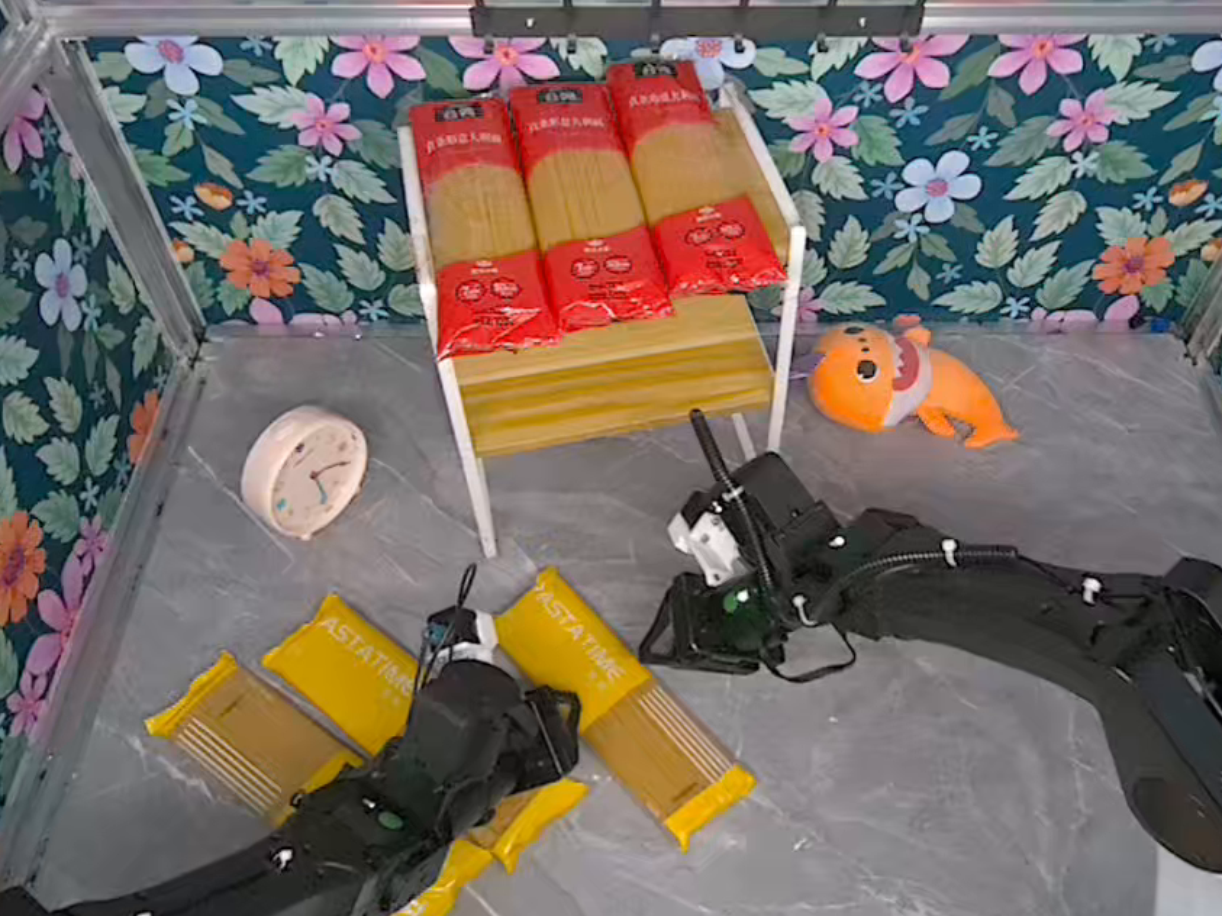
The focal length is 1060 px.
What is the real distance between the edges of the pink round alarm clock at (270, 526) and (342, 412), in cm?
12.7
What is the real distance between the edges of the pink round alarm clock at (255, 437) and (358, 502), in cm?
13.8
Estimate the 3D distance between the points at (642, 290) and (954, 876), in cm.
53.2
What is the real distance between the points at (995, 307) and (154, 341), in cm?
98.5
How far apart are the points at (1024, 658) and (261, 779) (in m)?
0.626
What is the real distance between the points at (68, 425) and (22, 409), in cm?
8.0
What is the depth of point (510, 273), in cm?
77.9
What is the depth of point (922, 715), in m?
0.939
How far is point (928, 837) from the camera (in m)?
0.876
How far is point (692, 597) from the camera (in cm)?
82.7
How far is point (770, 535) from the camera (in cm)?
75.0
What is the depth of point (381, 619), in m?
1.006
